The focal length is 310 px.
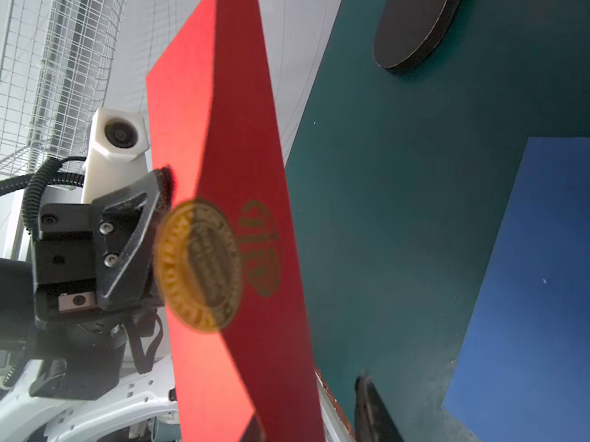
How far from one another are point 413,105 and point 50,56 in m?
0.554

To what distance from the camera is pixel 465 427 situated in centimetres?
22.7

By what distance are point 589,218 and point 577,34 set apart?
137 mm

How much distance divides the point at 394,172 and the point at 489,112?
11.0cm

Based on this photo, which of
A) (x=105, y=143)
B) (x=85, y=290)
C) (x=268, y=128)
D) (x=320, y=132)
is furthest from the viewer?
(x=320, y=132)

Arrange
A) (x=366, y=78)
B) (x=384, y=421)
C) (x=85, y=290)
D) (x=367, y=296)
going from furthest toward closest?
(x=366, y=78)
(x=367, y=296)
(x=85, y=290)
(x=384, y=421)

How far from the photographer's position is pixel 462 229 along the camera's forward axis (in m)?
0.268

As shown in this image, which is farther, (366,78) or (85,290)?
(366,78)

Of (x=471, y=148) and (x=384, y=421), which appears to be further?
(x=471, y=148)

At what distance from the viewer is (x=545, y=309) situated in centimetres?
20.2

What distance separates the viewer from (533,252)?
0.215 m

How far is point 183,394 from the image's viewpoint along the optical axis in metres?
0.149

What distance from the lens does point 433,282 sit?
0.919 feet

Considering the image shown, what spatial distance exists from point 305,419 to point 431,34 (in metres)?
0.375

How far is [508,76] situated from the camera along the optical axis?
264 millimetres

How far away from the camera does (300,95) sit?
608 millimetres

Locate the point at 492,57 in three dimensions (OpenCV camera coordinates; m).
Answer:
(0.187, -0.144, 0.282)

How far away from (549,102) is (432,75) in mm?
136

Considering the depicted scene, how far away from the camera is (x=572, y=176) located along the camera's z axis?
0.676ft

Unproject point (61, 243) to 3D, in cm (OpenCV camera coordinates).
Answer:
(-13.6, 1.3, 18.7)

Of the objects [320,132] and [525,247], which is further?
[320,132]

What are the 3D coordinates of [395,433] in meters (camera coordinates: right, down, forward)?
(0.025, 0.048, 0.073)

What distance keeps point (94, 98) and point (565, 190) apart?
25.11 inches
